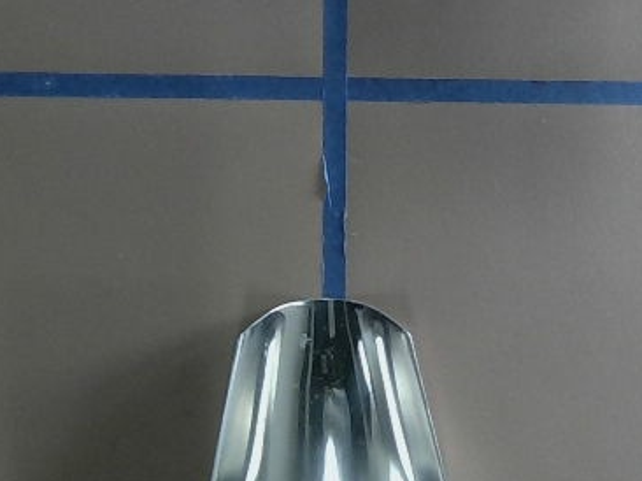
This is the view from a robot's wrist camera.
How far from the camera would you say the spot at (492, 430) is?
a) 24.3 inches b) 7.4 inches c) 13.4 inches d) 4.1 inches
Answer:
c
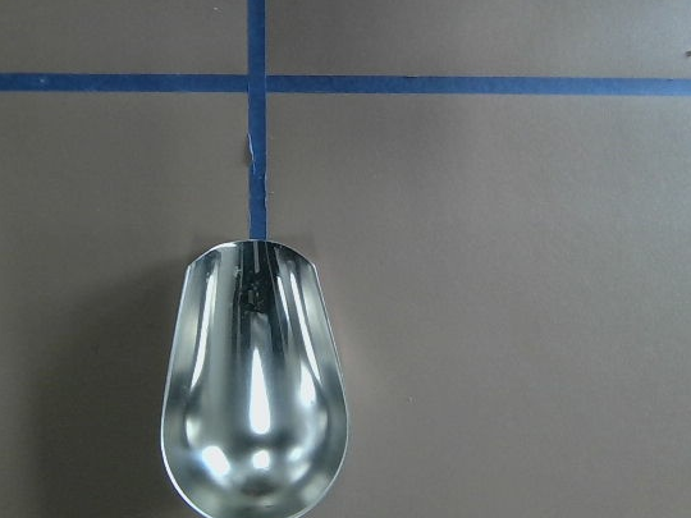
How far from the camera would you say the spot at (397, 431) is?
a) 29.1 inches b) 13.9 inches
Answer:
b
